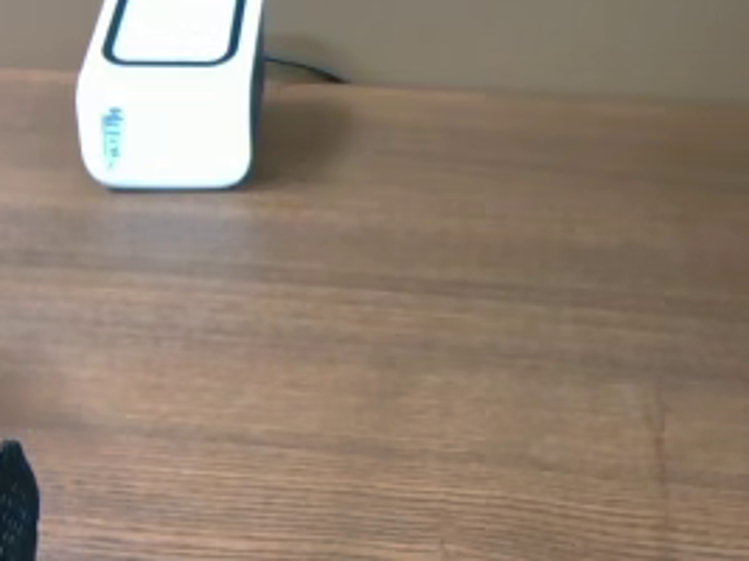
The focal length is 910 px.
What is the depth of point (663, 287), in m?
0.434
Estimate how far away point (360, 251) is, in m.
0.450
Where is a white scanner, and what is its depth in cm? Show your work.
Pixel: (169, 71)
Edge pixels: (79, 78), (262, 78)
Apparent span = 262 - 79 = 183 px
Actual span ~ 9.4 cm
Depth = focal length * actual span / apparent span = 910 * 9.4 / 183 = 46.7 cm
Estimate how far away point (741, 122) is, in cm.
60.7
